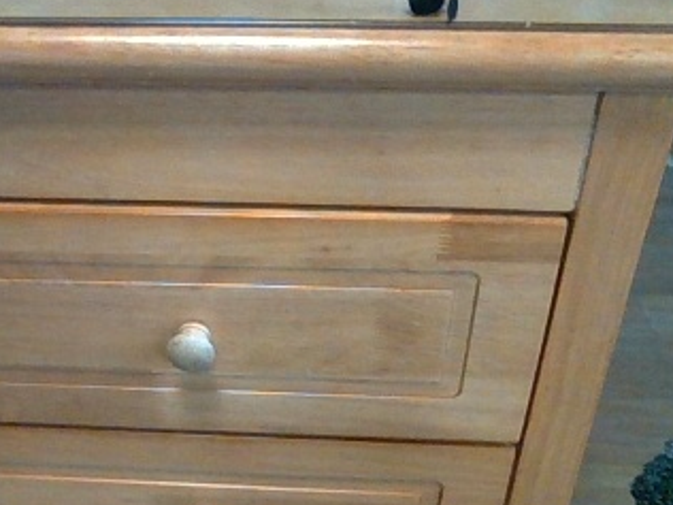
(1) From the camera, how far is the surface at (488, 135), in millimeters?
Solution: 408 mm.
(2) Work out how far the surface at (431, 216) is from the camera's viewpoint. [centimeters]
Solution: 43.1 cm.
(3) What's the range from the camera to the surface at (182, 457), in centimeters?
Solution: 50.6 cm.
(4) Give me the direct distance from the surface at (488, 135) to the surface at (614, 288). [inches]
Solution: 4.4 in.
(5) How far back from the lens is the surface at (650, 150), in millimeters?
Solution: 416 mm.
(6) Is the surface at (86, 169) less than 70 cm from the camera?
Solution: Yes.
